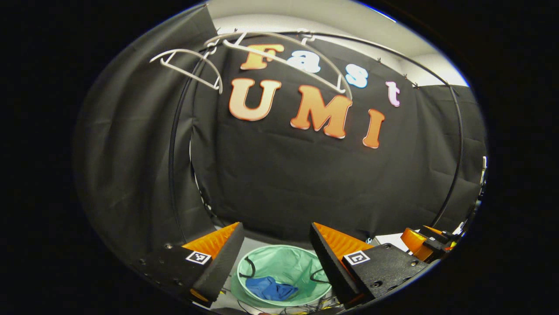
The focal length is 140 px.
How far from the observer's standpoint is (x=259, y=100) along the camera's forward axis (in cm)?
76.6

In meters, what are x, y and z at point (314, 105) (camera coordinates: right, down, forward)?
(0.210, -0.365, 0.757)

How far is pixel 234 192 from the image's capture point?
92.1 cm

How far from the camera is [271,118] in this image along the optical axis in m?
0.787

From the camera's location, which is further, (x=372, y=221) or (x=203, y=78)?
(x=372, y=221)

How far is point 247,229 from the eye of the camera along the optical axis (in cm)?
99.4

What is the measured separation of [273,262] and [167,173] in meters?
0.782

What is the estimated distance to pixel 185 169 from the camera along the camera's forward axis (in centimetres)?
74.7

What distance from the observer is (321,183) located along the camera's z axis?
33.48 inches

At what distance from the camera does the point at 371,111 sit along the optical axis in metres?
0.748

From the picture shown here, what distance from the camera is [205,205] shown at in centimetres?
88.9

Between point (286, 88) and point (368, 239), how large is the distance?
1534mm

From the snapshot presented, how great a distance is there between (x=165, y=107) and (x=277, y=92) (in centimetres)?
65.7

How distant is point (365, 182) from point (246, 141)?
2.733ft

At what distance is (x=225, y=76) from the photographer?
2.424ft

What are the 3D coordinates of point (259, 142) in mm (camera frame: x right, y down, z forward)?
(-119, -115, 827)

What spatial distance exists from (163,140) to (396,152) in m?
1.451

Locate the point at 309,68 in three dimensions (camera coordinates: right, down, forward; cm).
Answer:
(20.1, -67.1, 71.4)

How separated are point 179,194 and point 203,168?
0.880ft
